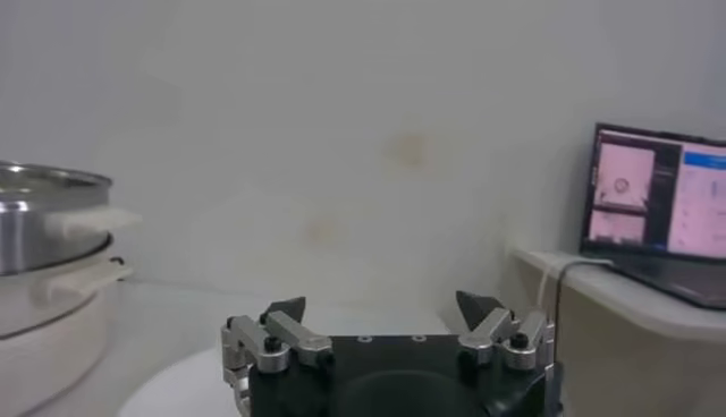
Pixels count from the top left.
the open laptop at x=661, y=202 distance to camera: 71.1 centimeters.
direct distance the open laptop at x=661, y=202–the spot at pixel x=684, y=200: 4.6 centimeters.
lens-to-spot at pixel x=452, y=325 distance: 76.3 centimeters.
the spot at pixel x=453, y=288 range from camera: 75.7 centimeters.
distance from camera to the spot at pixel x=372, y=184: 71.5 centimeters.
